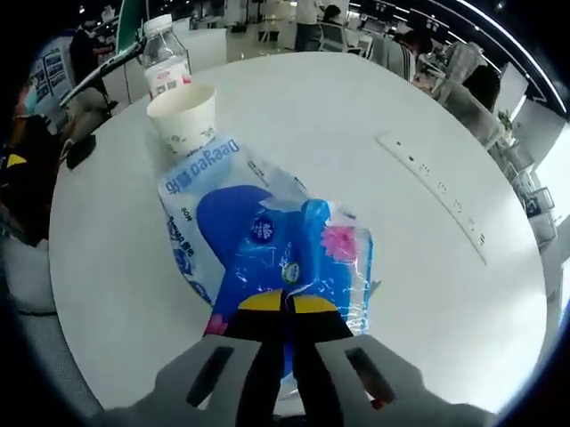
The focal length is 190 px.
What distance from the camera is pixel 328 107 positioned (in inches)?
11.24

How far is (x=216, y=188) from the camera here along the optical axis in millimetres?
171

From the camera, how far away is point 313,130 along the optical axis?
246 mm

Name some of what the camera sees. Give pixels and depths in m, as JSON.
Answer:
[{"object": "blue-and-white plastic tissue pack", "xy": [267, 240], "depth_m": 0.130}, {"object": "round white table", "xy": [427, 294], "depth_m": 0.144}, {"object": "white paper cup", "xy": [183, 117], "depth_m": 0.129}, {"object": "red-and-white label", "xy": [167, 77], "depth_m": 0.130}]

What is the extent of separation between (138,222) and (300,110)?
10.79 inches

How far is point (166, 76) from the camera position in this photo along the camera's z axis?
0.416 ft

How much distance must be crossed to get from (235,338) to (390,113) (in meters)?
0.430

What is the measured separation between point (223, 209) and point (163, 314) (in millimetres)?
111

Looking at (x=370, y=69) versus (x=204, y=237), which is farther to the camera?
(x=370, y=69)

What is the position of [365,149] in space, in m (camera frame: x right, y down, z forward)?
(0.108, -0.084, 0.237)

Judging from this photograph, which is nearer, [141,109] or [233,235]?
[233,235]

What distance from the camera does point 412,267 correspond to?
0.521 ft

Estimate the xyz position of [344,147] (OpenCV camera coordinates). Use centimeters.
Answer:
(7.5, -8.4, 23.4)

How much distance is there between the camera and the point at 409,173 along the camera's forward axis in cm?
22.7

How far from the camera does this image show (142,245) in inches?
5.68

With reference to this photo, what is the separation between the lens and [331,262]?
0.382 feet

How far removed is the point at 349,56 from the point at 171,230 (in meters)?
0.866

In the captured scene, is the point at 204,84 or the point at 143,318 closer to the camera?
the point at 143,318
